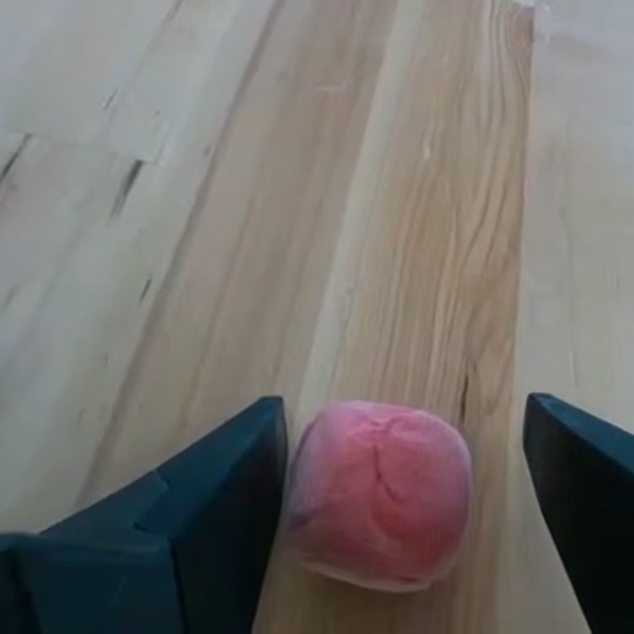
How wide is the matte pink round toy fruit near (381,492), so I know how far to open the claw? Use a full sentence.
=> The real-world width of the matte pink round toy fruit near (381,492) is close to 30 millimetres.
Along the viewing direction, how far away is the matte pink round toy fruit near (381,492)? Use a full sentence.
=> In camera coordinates, the matte pink round toy fruit near (381,492) has a depth of 92 millimetres.
